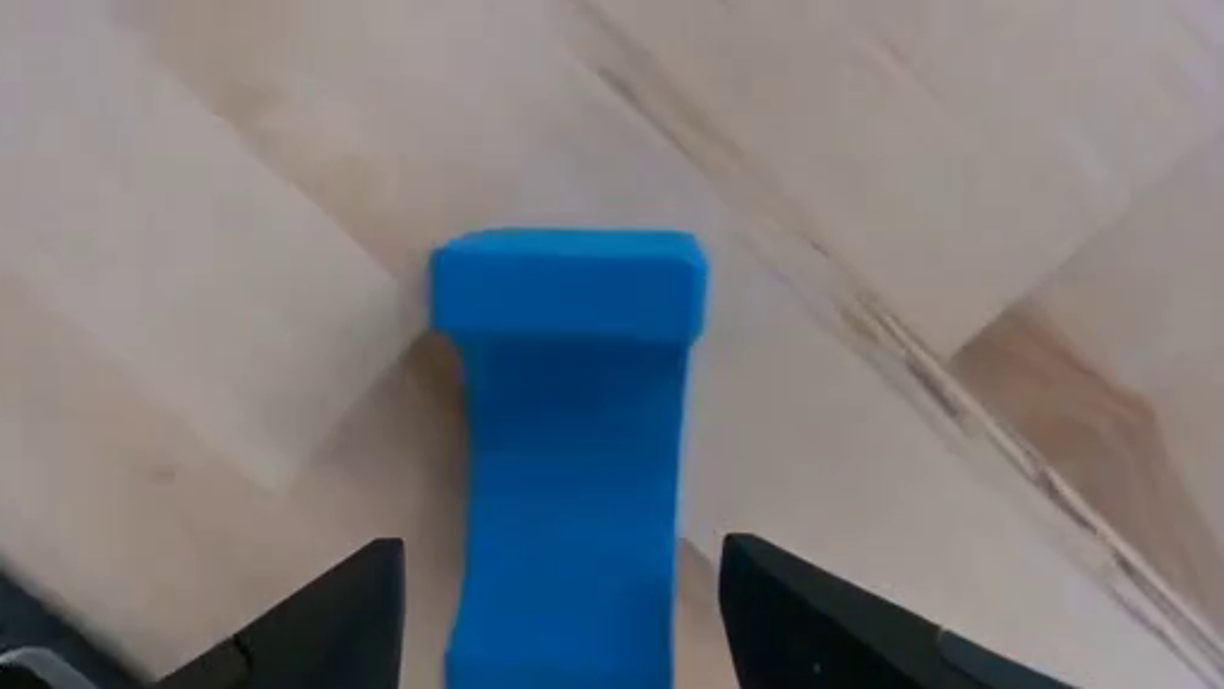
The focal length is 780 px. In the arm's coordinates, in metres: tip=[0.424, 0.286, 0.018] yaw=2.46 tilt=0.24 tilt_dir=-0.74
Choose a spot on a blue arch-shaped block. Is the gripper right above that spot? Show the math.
Blue arch-shaped block: at (567, 471)
Spot straight below the gripper: (572, 567)
Offset right in the picture ≈ -0.001 m
Offset up in the picture ≈ 0.014 m
Picture right, in the arm's axes = (cos(yaw), sin(yaw)) = (cos(2.46), sin(2.46)) = (-0.777, 0.630)
Picture up, in the arm's axes = (-sin(yaw), cos(yaw)) = (-0.630, -0.777)
Move = offset right * picture right + offset up * picture up = -0.001 * (-0.777, 0.630) + 0.014 * (-0.630, -0.777) = (-0.008, -0.012) m
Target = tip + move = (0.424, 0.286) + (-0.008, -0.012) = (0.416, 0.274) m
Distance to move = sqrt((-0.008)^2 + (-0.012)^2) = 0.014 m
Lined up (within 0.02 m)? 0.014 < 0.02, so yes
